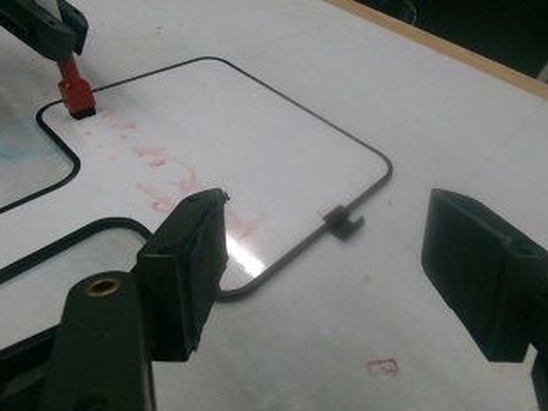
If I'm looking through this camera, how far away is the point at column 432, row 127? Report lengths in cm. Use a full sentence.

The point at column 432, row 127 appears at a camera distance of 30.2 cm.

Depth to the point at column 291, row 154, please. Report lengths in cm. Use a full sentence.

The camera is separated from the point at column 291, row 154 by 25.5 cm.

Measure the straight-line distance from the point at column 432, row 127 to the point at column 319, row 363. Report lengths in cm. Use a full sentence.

Measured in 3D, the distance from the point at column 432, row 127 to the point at column 319, row 363 is 22.4 cm.

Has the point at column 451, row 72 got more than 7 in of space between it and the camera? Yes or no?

Yes

